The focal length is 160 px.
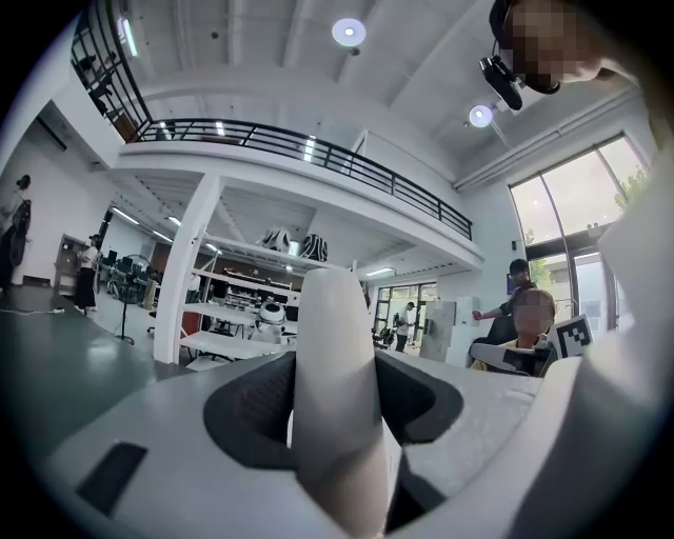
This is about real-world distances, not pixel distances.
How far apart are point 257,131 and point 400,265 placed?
455.0 centimetres

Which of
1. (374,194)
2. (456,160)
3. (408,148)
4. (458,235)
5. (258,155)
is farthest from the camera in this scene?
(456,160)

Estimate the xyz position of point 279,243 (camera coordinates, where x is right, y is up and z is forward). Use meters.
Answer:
(-0.657, 0.331, 1.825)

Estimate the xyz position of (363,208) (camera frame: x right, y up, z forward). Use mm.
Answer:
(400, 859, 2078)

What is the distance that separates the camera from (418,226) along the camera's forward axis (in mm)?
2359

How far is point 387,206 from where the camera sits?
2195 millimetres

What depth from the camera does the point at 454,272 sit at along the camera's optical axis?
3454 mm

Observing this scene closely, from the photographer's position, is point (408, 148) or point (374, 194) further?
point (408, 148)

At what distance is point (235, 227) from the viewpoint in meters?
3.588

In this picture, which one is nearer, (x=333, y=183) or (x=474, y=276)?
(x=333, y=183)

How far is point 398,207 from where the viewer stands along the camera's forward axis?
2172 millimetres

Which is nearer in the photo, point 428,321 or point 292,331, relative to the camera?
point 292,331

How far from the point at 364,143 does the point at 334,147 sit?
0.978m

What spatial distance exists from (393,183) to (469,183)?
257.1 cm

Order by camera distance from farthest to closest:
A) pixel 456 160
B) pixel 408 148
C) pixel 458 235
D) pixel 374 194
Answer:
1. pixel 456 160
2. pixel 408 148
3. pixel 458 235
4. pixel 374 194

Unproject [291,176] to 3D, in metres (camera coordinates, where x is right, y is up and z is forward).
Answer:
(-0.555, 1.219, 1.819)

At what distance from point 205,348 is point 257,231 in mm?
3042

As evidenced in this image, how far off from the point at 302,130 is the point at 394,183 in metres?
3.948

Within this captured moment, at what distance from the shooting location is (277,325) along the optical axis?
162.7 cm

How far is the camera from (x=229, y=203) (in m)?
2.648

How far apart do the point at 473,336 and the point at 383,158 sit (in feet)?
13.269

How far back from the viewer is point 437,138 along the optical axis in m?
3.101

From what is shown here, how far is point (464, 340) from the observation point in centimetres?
251.1
